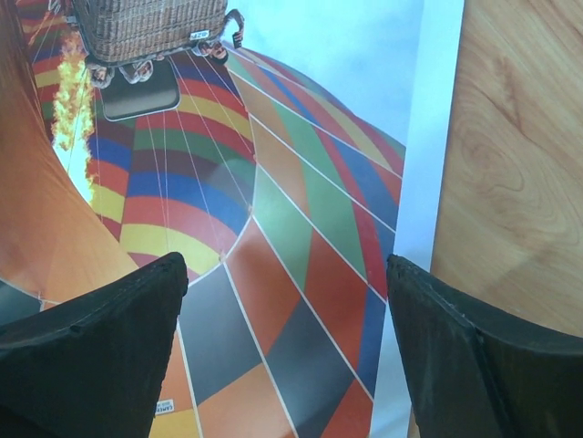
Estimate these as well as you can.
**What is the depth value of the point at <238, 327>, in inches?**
7.5 in

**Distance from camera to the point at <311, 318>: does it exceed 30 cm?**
nope

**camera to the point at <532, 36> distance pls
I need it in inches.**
6.6 in

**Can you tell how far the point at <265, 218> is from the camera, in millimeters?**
188 mm

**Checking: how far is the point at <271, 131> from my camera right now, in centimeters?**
18.8 cm

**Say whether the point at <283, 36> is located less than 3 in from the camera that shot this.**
nope

